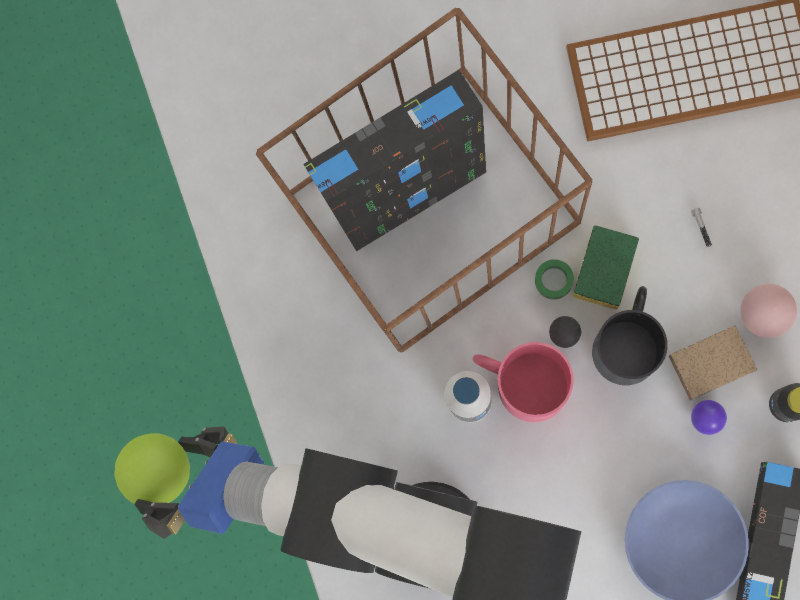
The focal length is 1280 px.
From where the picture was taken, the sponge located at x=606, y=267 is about 1.6 m away.
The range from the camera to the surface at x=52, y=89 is 2.6 m.
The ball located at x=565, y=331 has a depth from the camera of 1.6 m.
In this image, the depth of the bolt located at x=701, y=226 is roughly 1.6 m.
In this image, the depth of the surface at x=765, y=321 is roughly 1.5 m.
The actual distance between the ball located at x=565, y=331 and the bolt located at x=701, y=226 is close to 0.2 m.
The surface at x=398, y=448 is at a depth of 1.6 m.
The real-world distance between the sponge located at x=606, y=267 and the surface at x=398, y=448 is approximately 0.3 m.
